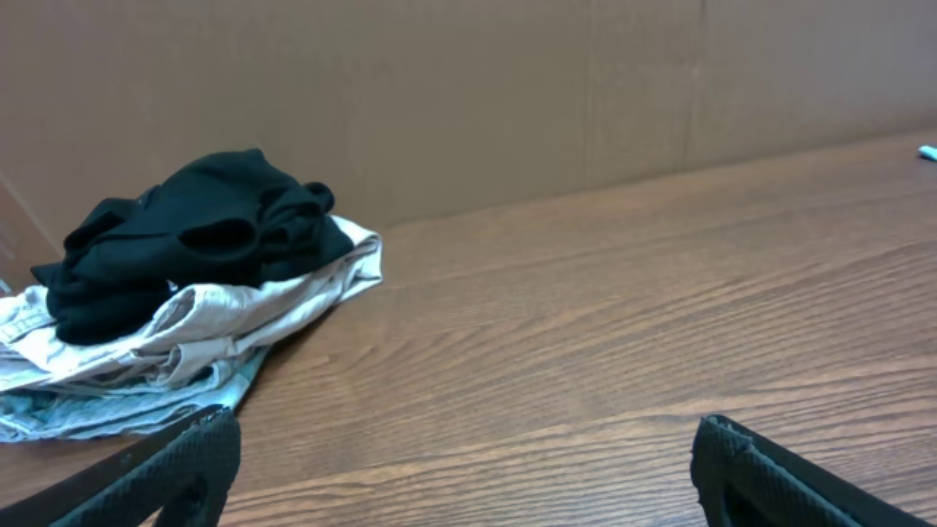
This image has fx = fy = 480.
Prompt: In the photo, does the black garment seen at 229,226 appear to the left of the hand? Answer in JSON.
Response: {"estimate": true}

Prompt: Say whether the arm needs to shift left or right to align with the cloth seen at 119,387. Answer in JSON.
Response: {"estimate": "left"}

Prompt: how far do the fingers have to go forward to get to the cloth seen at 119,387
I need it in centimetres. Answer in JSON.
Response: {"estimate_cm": 19.8}

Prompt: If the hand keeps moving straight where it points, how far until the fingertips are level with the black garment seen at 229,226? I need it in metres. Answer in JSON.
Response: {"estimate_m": 0.245}

